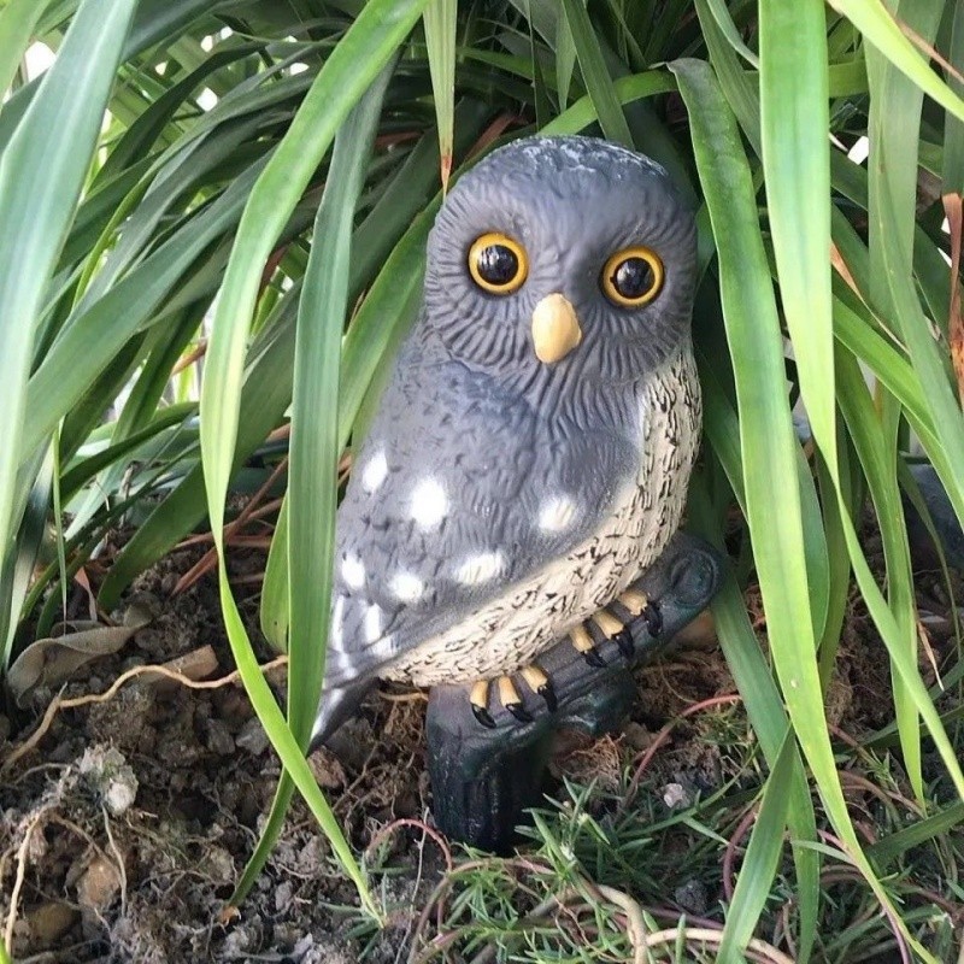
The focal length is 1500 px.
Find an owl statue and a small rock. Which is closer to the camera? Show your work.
Owl statue: at (524, 430), depth ~ 45.6 cm
Small rock: at (110, 777), depth ~ 54.4 cm
Depths: 45.6 < 54.4
Closer to the camera: owl statue
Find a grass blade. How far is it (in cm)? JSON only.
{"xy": [317, 456], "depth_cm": 43.3}
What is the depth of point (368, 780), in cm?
58.2
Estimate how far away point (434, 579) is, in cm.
46.4
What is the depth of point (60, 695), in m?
0.581
